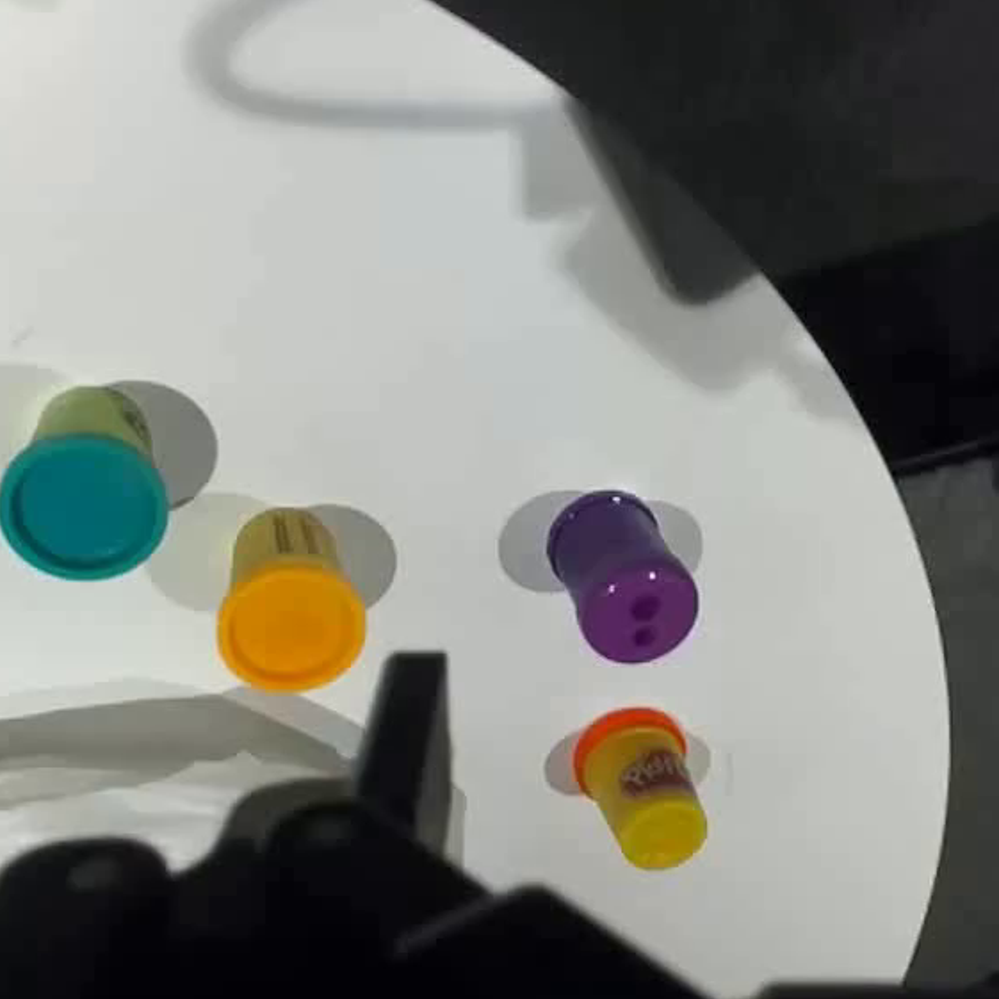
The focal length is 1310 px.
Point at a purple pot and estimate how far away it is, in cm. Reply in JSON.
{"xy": [617, 567], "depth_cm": 47.3}
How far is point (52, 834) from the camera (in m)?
0.477
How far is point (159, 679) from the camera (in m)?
0.511
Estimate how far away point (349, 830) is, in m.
0.114
